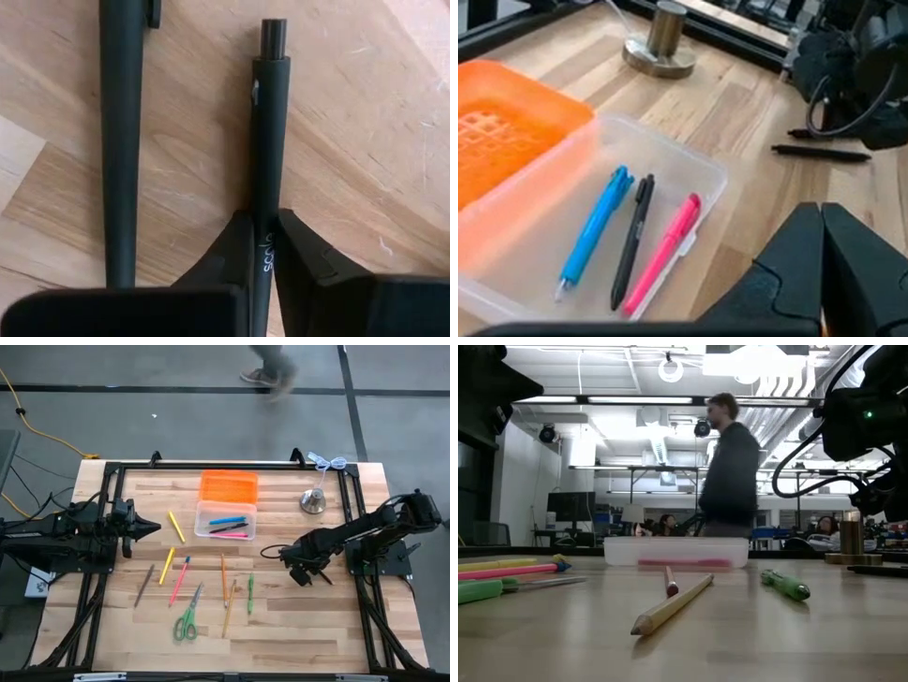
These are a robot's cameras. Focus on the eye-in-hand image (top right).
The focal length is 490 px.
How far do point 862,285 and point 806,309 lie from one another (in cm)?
1.1

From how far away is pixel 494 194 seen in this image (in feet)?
1.20

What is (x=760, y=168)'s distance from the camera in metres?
0.53

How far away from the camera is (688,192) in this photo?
18.39 inches

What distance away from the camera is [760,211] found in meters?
0.47

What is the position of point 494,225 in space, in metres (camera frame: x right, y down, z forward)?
(-0.128, 0.039, 0.373)

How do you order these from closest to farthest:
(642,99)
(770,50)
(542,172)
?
(542,172)
(642,99)
(770,50)

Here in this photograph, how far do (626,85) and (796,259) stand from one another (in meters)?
0.54

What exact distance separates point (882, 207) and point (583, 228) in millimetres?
324

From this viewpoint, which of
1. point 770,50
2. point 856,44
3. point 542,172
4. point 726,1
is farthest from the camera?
point 726,1

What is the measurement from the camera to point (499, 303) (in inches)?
12.23

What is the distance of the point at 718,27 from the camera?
2.626 ft

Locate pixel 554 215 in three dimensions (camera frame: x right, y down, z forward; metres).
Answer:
(-0.098, 0.036, 0.413)

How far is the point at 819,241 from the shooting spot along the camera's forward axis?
82 mm

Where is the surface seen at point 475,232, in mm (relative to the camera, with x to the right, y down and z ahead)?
(-134, 42, 356)

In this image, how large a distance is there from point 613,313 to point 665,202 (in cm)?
12.6

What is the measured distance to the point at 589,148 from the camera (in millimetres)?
467

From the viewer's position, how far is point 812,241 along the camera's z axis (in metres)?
0.08

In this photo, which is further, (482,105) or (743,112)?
(743,112)

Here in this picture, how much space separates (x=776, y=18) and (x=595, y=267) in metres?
2.67

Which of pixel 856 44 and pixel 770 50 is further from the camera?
pixel 770 50

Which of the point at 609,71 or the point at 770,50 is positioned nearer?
the point at 609,71

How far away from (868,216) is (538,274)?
33.3cm
